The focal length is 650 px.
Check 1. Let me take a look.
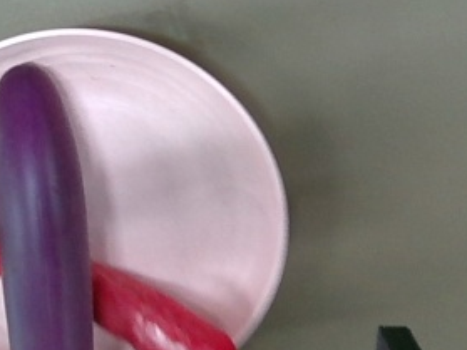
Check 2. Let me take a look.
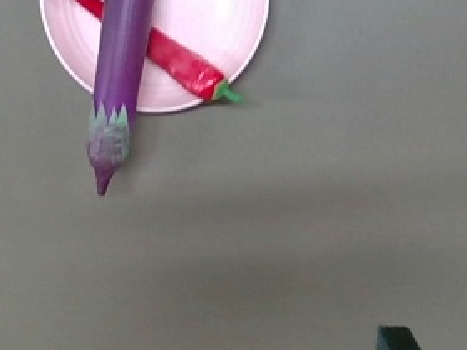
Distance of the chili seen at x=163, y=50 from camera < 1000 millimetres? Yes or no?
Yes

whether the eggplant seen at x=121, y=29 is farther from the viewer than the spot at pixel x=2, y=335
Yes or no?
No

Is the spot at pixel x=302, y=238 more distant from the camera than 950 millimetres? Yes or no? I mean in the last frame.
No

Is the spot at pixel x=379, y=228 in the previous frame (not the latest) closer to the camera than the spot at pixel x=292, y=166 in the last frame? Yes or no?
Yes

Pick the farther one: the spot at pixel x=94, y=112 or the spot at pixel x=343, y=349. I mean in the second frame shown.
spot at pixel x=343, y=349

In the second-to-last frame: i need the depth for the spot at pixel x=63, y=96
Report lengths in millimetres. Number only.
315

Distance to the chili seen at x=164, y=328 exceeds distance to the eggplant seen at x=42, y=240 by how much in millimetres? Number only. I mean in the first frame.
44

